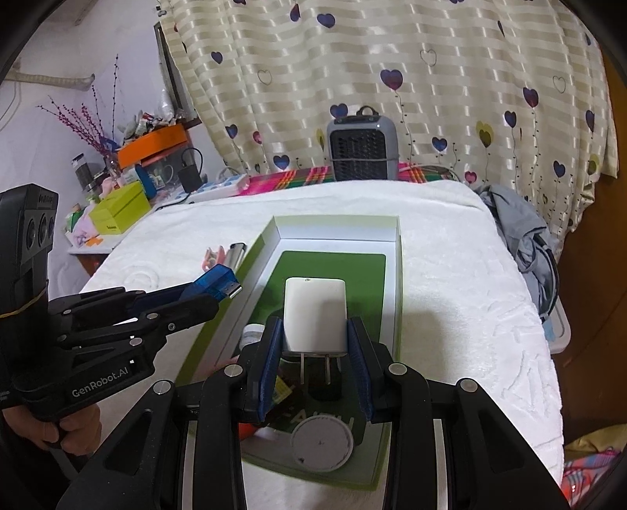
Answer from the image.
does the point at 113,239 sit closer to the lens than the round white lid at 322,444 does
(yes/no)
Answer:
No
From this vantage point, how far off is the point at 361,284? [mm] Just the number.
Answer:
223
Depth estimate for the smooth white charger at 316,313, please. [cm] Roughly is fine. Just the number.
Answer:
11
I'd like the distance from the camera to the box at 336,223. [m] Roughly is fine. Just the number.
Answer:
0.27
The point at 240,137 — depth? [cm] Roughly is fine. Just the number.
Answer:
66
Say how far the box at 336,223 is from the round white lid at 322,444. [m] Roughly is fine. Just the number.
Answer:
0.22
